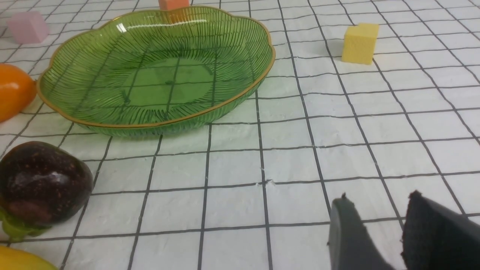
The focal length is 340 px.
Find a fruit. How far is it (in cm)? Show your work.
Location: (45, 177)
Edge pixels: (22, 221), (59, 149)
Size in the image = sqrt((59 - 22)**2 + (221 - 149)**2) = 81 px
Real size ~ 5.4 cm
Distance = focal length * real size / size in the image = 340 * 5.4 / 81 = 22.7 cm
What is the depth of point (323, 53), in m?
0.427
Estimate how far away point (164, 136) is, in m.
0.328
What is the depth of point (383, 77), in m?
0.380
